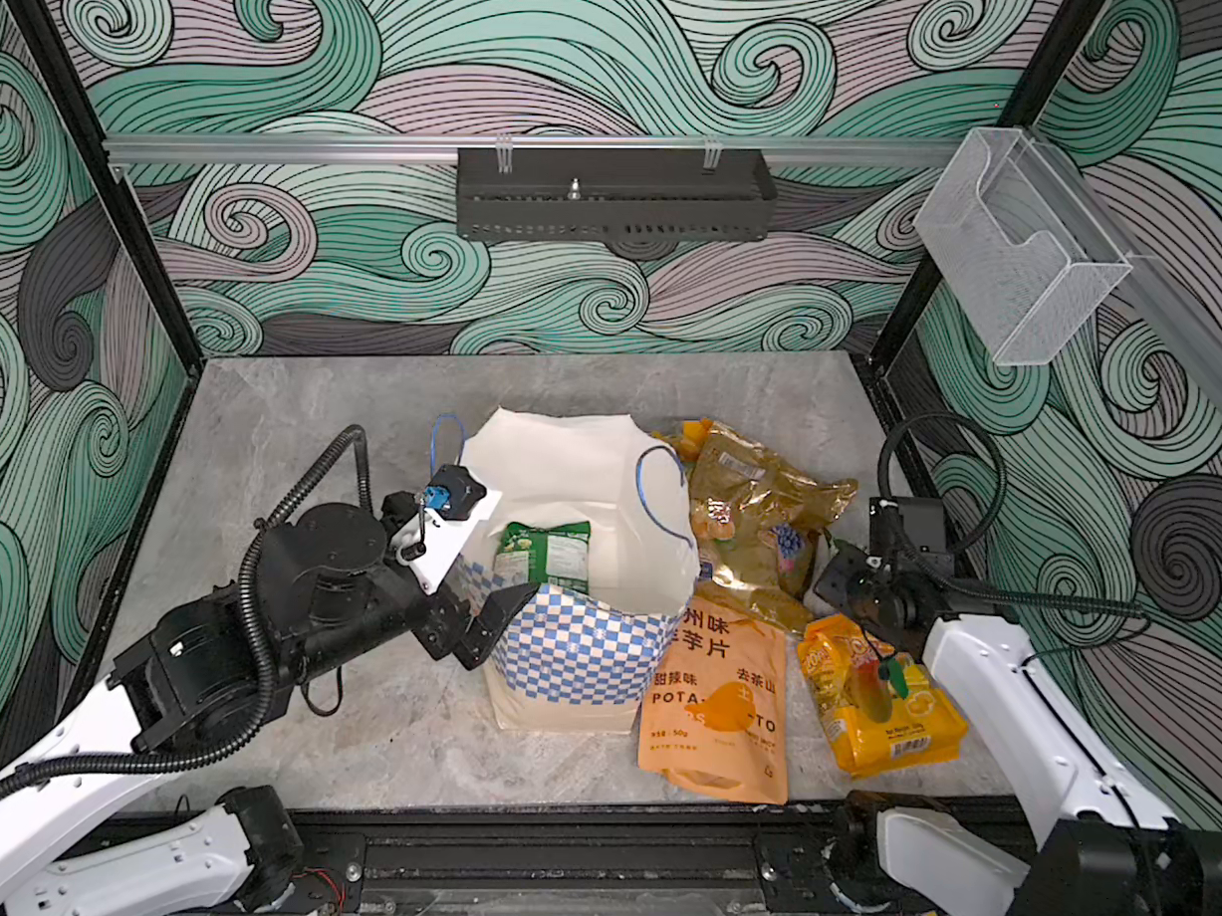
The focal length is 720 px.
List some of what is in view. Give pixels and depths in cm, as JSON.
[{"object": "orange potato chips bag", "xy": [721, 665], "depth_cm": 86.9}]
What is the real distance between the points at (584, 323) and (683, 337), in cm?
17.5
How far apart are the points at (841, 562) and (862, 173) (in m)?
0.585
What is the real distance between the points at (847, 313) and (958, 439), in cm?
27.9
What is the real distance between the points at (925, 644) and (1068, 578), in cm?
45.9
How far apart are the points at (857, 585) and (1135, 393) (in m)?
0.388
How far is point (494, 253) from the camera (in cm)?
113.5
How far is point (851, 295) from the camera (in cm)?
120.7
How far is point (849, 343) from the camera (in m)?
1.287
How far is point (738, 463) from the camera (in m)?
1.001
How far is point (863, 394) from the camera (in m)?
1.222
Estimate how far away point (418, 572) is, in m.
0.533
